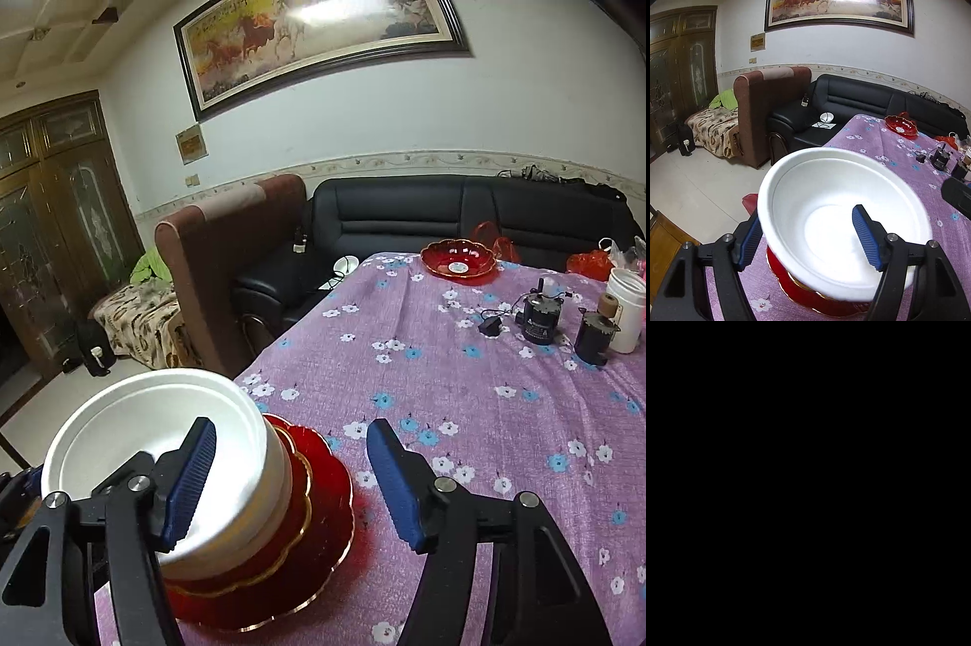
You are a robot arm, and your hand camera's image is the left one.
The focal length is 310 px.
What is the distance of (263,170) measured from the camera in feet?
6.27

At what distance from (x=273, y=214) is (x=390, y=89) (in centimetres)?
100.1

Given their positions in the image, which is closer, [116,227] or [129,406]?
[129,406]

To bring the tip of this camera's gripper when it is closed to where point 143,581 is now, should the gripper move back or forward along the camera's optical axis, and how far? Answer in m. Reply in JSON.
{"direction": "back", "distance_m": 0.088}

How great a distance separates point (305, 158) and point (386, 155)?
537 millimetres

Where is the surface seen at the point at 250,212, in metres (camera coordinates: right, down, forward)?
(-0.350, -0.561, 1.429)

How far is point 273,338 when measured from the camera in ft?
4.74

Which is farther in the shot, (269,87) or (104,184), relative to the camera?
(104,184)

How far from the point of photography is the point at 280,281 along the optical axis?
53.95 inches

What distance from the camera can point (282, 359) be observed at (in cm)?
41.7

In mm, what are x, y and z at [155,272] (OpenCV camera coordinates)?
(-1428, -460, 2311)

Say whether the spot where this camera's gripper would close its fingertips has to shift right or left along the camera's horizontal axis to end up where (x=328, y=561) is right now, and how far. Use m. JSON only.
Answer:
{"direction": "right", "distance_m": 0.021}

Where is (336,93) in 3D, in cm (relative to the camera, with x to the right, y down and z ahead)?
(11.9, -134.6, 141.9)

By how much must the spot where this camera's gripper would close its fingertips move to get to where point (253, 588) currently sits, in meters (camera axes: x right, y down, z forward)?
(-0.025, 0.116, 0.003)

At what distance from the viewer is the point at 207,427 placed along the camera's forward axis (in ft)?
0.36

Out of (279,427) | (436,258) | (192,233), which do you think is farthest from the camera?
(192,233)

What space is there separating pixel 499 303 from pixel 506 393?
20.7 cm

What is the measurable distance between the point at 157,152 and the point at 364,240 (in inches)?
84.79

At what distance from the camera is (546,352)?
1.147 ft

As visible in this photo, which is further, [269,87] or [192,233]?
[269,87]

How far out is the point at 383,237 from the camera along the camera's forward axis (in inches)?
58.21

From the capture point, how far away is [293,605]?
12.8cm

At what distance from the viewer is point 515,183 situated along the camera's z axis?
116.4 cm

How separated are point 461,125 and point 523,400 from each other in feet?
5.15

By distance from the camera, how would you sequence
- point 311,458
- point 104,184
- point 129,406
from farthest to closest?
point 104,184 > point 311,458 > point 129,406

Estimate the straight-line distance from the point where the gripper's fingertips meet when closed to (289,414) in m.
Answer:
0.22
